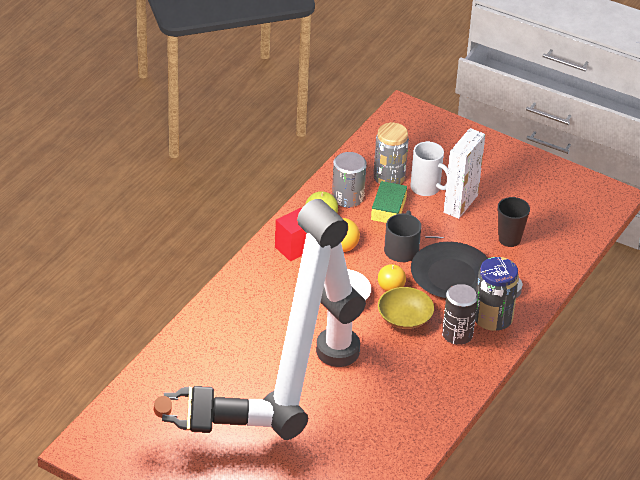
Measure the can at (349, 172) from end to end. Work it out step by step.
Actual size ≈ 12.5 cm
Endpoints: (349, 152), (349, 207)
Size in pixels = 207 - 152 = 55 px
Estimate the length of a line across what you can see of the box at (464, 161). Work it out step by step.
Actual size ≈ 20.4 cm
Endpoints: (458, 217), (469, 129)
Size in pixels = sqrt((469 - 458)^2 + (217 - 129)^2) = 89 px
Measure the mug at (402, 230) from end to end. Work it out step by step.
Actual size ≈ 10.6 cm
Endpoints: (400, 261), (404, 214)
Size in pixels = sqrt((404 - 400)^2 + (261 - 214)^2) = 47 px
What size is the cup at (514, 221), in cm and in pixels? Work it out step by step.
Actual size ≈ 10.9 cm
Endpoints: (514, 197), (514, 246)
Size in pixels = 246 - 197 = 49 px
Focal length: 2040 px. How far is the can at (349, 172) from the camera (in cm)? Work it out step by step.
Depth = focal length * actual size / size in pixels = 2040 * 12.5 / 55 = 463.6 cm
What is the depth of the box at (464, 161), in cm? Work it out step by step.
Depth = focal length * actual size / size in pixels = 2040 * 20.4 / 89 = 467.6 cm
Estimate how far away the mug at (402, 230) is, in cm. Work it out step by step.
Depth = focal length * actual size / size in pixels = 2040 * 10.6 / 47 = 460.1 cm
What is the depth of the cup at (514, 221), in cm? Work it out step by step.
Depth = focal length * actual size / size in pixels = 2040 * 10.9 / 49 = 453.8 cm
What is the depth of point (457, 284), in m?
4.450
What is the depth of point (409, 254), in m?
4.489
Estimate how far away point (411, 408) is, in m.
4.180
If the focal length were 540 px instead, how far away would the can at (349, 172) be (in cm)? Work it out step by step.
Depth = focal length * actual size / size in pixels = 540 * 12.5 / 55 = 122.7 cm
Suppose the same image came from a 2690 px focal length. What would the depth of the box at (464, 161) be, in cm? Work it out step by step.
Depth = focal length * actual size / size in pixels = 2690 * 20.4 / 89 = 616.6 cm
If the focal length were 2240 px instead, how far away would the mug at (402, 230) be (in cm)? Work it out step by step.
Depth = focal length * actual size / size in pixels = 2240 * 10.6 / 47 = 505.2 cm
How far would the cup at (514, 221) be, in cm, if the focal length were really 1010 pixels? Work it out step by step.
Depth = focal length * actual size / size in pixels = 1010 * 10.9 / 49 = 224.7 cm
